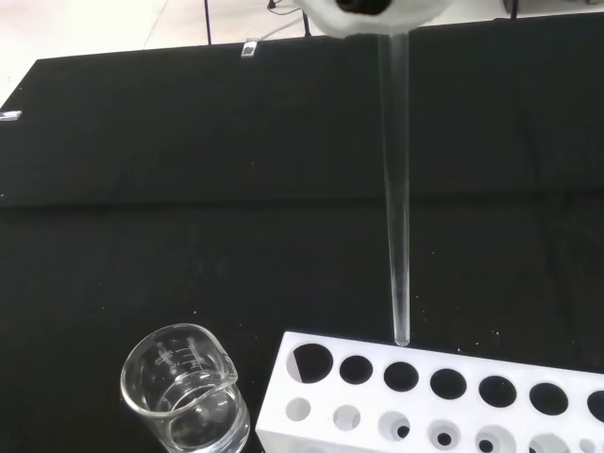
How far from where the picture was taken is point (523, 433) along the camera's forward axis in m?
0.329

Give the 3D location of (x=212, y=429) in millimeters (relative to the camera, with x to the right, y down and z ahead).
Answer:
(-62, 137, 391)

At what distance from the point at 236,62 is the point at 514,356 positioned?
1.830ft

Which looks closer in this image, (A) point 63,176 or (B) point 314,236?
(B) point 314,236

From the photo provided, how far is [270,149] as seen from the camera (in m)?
0.676

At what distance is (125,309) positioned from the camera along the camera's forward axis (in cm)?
54.5

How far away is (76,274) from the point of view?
0.584m

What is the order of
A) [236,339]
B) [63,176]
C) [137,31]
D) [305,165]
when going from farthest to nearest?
[137,31] > [63,176] > [305,165] > [236,339]

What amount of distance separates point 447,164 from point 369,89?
0.562 ft

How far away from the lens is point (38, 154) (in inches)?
28.91

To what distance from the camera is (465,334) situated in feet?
1.563

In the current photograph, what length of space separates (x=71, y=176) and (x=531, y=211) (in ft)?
1.694

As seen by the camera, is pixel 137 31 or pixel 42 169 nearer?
pixel 42 169

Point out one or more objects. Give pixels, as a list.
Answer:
- beaker (185, 396)
- rod (394, 189)

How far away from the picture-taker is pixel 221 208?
621 millimetres

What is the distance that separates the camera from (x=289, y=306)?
52.0cm

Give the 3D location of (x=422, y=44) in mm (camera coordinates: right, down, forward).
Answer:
(159, -247, 784)

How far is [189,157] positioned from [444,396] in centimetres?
43.6
